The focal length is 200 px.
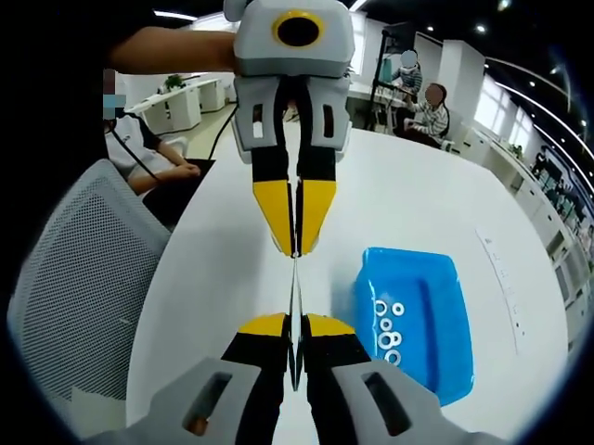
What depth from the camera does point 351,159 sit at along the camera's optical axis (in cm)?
43.2

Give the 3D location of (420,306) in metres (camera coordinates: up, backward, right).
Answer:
(-0.099, -0.194, 0.151)

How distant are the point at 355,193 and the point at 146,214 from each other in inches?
13.60

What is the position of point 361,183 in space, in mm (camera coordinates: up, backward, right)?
(85, -365, 123)

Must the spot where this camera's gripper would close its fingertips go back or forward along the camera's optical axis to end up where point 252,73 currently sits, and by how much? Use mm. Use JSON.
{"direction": "back", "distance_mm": 23}

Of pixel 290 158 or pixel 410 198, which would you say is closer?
pixel 410 198

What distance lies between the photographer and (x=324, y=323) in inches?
3.71

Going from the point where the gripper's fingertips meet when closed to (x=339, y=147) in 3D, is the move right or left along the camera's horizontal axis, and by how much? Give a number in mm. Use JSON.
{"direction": "right", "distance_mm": 22}

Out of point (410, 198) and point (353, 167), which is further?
point (353, 167)

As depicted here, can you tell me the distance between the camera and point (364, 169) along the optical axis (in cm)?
40.6

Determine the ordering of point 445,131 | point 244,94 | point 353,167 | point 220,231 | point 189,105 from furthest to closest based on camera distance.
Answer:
point 189,105, point 445,131, point 353,167, point 220,231, point 244,94

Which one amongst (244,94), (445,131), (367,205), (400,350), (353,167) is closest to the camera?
(244,94)

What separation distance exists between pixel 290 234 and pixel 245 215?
7.27 inches

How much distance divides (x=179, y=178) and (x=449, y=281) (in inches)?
32.34

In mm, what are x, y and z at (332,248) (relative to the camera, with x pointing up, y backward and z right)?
(-30, -254, 45)

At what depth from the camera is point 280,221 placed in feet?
0.381

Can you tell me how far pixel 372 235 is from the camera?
274 millimetres

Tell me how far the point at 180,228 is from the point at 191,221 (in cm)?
2.2

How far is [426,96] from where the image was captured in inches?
50.99

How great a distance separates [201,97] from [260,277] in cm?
427.9

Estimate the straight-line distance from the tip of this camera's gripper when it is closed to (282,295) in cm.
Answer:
8.5

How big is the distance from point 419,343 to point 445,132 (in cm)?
211.5

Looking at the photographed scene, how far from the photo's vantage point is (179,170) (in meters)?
0.643

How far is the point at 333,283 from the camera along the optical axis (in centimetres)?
22.0

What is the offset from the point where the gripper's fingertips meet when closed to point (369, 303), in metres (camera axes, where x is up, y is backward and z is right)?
(-0.007, -0.031, 0.059)

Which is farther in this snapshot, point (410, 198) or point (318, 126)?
point (410, 198)

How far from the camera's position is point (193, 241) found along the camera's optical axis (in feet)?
0.806
